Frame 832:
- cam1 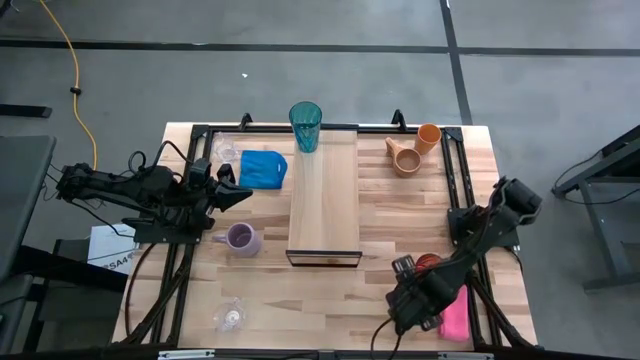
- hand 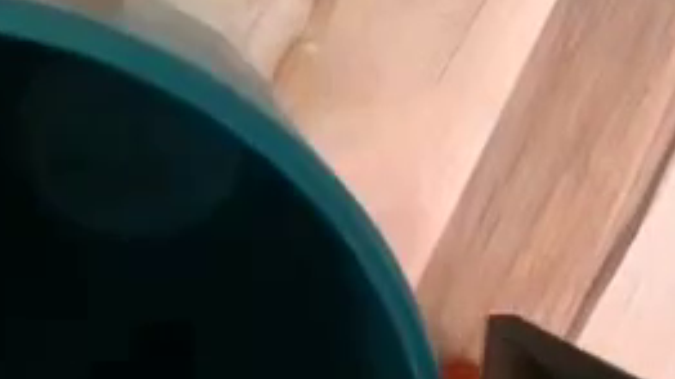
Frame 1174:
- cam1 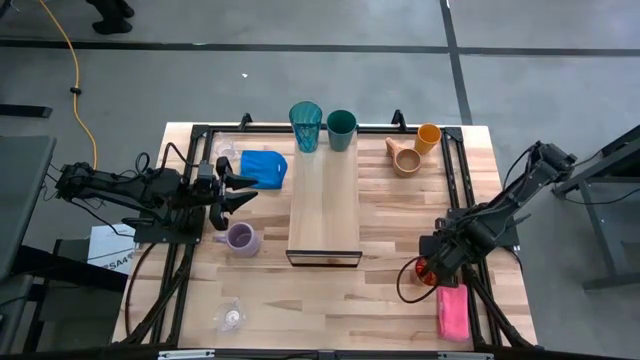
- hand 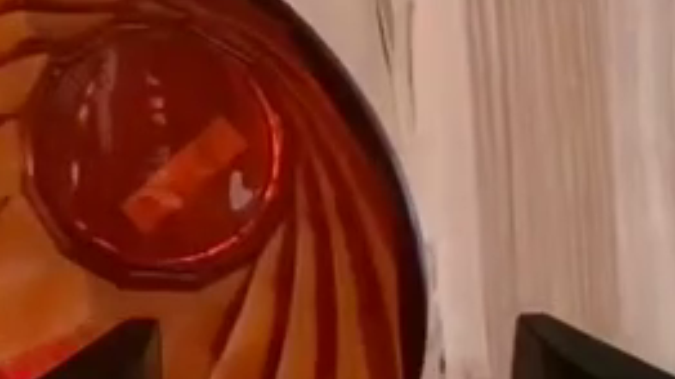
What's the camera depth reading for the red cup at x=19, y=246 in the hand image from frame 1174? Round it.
19 cm
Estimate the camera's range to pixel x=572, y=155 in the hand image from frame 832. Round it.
20 cm
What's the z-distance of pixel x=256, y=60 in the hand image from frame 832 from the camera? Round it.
19 cm
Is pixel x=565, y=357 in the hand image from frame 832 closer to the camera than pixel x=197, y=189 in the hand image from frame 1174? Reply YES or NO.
YES
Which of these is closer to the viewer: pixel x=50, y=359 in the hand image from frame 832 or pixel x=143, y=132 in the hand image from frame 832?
pixel x=50, y=359 in the hand image from frame 832
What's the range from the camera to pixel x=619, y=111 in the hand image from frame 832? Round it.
20 cm
